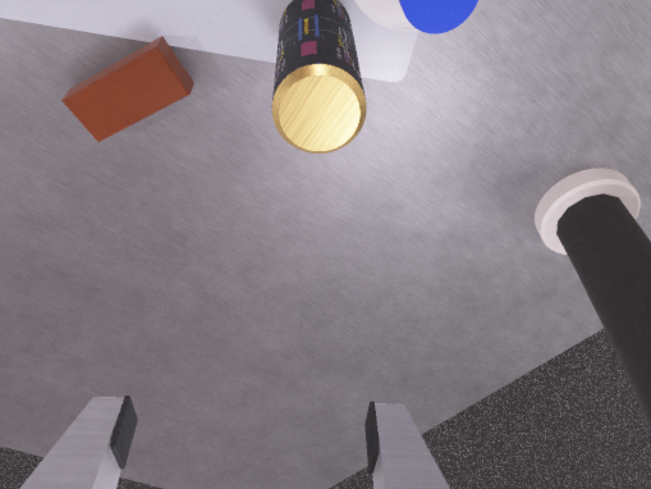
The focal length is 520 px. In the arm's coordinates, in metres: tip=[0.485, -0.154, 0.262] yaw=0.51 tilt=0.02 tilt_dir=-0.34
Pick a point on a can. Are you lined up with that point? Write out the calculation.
Can: at (317, 76)
Spot straight below the gripper: (284, 5)
Gap right in the picture ≈ 0.021 m
Gap up in the picture ≈ 0.007 m (measured in the arm's xy plane; from this camera angle, the point appears below the landing spot)
Picture right, in the arm's axes = (cos(yaw), sin(yaw)) = (cos(0.51), sin(0.51)) = (0.873, 0.488)
Picture up, in the arm's axes = (-sin(yaw), cos(yaw)) = (-0.488, 0.873)
Move = gap right × picture right + gap up × picture up = 0.021 × (0.873, 0.488) + 0.007 × (-0.488, 0.873) = (0.015, 0.016) m
Goal = tip + move = (0.485, -0.154) + (0.015, 0.016) = (0.500, -0.138) m
Length of the move = √(0.015² + 0.016²) = 0.022 m
Lined up (within 0.02 m)? 0.022 ≥ 0.02, so no
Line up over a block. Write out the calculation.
Block: at (129, 90)
Spot straight below the gripper: (284, 5)
Gap right in the picture ≈ -0.115 m
Gap up in the picture ≈ -0.057 m
Picture right, in the arm's axes = (cos(yaw), sin(yaw)) = (cos(0.51), sin(0.51)) = (0.873, 0.488)
Picture up, in the arm's axes = (-sin(yaw), cos(yaw)) = (-0.488, 0.873)
Move = gap right × picture right + gap up × picture up = -0.115 × (0.873, 0.488) + (-0.057) × (-0.488, 0.873) = (-0.073, -0.106) m
Goal = tip + move = (0.485, -0.154) + (-0.073, -0.106) = (0.412, -0.260) m
Length of the move = √((-0.073)² + (-0.106)²) = 0.129 m
Lined up already (within 0.02 m)? 0.129 ≥ 0.02, so no
